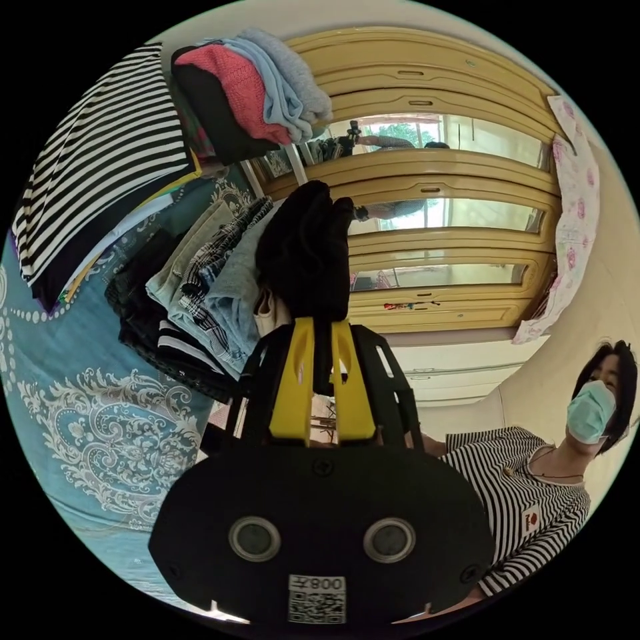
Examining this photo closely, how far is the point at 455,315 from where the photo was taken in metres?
1.12

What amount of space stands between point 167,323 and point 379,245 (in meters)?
0.90

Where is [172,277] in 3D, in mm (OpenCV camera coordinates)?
(-190, -63, 186)

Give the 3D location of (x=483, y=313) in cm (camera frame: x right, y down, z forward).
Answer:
(110.5, -9.4, 101.3)

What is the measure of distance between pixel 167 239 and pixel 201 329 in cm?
29.3

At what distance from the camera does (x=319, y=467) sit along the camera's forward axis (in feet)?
0.16

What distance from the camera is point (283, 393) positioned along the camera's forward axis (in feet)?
0.25

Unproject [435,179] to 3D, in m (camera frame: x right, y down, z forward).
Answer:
(0.444, -0.582, 0.520)

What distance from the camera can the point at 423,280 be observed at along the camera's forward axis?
3.393ft

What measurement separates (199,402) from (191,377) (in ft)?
0.57

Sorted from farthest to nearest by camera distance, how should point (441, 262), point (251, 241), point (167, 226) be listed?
point (441, 262) > point (167, 226) > point (251, 241)

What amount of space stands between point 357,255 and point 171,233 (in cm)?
81.4

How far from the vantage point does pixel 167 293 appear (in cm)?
18.2

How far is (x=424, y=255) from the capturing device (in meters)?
0.82

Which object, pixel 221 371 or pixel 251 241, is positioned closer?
pixel 251 241

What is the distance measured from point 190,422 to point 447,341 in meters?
1.61

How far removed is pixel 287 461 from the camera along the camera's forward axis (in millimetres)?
48

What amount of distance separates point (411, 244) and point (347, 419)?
0.95 m

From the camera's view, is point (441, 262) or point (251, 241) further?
point (441, 262)

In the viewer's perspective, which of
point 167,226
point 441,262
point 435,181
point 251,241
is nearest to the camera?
point 251,241

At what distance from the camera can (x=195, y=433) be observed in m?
0.39

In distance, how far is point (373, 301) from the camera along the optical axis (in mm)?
1199

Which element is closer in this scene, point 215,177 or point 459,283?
point 215,177
